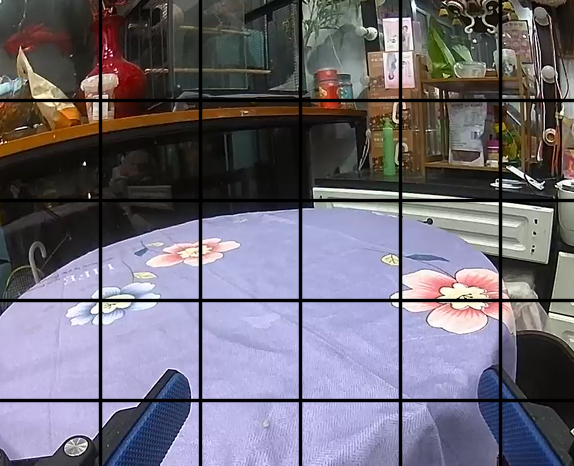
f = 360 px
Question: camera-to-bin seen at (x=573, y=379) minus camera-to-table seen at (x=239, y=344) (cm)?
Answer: Roughly 9.6 cm farther from the camera.

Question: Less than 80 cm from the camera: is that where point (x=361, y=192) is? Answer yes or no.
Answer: no

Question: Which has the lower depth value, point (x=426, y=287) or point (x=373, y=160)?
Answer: point (x=426, y=287)

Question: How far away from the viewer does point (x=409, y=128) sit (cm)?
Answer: 119.9 cm.

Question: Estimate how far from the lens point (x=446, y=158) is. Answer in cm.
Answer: Point (x=446, y=158) sits about 115.0 cm away.

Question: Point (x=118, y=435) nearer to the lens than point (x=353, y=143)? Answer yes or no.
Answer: yes

